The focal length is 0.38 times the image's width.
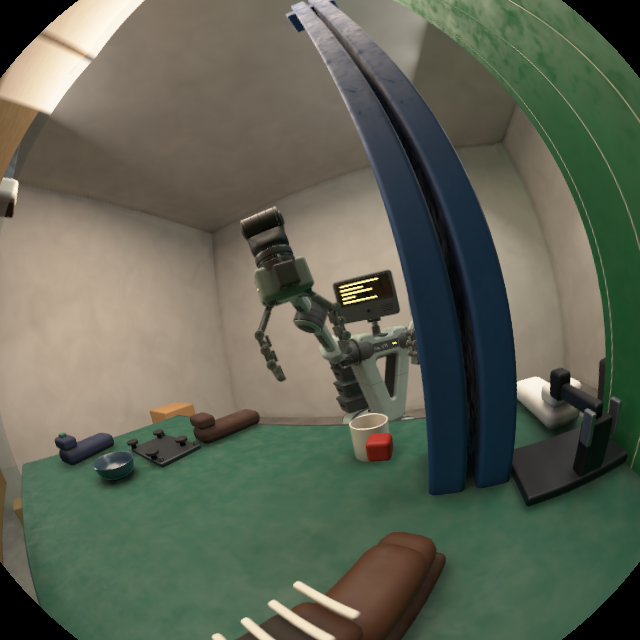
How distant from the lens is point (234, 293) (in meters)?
3.405

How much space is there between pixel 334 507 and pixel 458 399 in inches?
11.73

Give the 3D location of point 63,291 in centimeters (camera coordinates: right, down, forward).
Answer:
(-249.1, -27.7, 137.9)

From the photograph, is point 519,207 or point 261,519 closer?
point 261,519

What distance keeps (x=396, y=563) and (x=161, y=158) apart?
2865mm

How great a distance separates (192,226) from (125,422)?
112.69 inches

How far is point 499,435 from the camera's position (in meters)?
0.283

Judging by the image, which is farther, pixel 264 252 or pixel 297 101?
pixel 297 101

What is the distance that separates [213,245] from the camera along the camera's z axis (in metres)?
3.581

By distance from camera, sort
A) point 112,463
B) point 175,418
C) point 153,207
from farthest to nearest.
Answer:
point 153,207, point 175,418, point 112,463

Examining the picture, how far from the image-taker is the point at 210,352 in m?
3.221

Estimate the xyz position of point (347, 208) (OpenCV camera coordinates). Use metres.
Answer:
(0.336, -1.363, 2.728)

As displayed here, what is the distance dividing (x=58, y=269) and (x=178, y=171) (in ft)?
5.343

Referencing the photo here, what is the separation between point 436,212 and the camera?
14.52 inches

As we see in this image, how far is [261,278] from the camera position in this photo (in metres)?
0.344

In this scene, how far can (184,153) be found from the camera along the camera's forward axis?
1703 millimetres

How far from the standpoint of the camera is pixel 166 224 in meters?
2.731

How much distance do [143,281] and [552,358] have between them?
193.08 inches

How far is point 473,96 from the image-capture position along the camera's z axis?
4.154 ft

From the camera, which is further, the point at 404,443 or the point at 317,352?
the point at 317,352

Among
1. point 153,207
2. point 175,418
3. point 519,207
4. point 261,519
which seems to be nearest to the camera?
point 261,519

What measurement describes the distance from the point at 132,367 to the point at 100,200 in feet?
6.579

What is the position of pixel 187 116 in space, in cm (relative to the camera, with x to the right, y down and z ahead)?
(-109.8, -168.6, 127.9)
